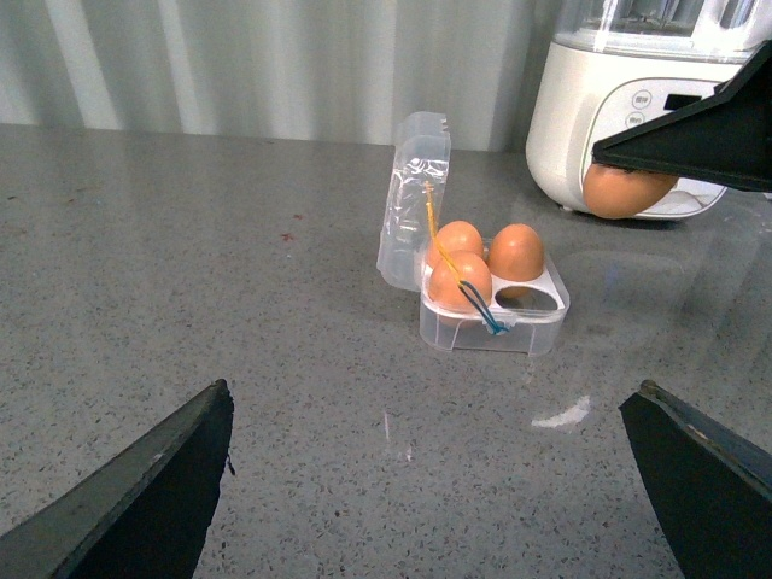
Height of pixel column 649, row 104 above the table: 129 millimetres
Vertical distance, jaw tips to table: 132 millimetres
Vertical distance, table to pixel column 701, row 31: 187 millimetres
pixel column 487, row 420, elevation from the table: 0 millimetres
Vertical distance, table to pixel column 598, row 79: 144 millimetres
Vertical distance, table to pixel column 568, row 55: 159 millimetres
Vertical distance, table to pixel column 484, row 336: 15 millimetres
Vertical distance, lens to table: 204 millimetres
